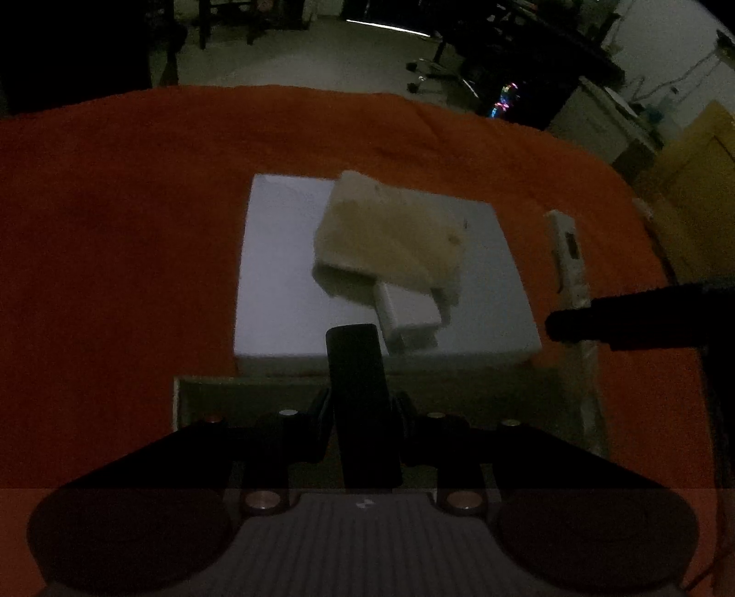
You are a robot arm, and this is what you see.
Of the spot at (191,103) and the spot at (106,312), the more distant from the viewpoint is the spot at (191,103).
Seen from the camera, the spot at (293,33) lies further off than the spot at (549,153) by about one thousand fifty-two millimetres.
Relative to the camera, the spot at (430,540) sits at a depth of forty-nine millimetres.
The spot at (640,248) appears at a camera distance of six hundred fifty millimetres.
The distance between the lens and the spot at (296,519) is fifty-four millimetres.
The spot at (293,33) and the spot at (549,153) are two thousand one hundred sixty millimetres apart.
In the real scene, the spot at (106,312) and the spot at (191,103) are separated by four hundred fifty-three millimetres, point to point.
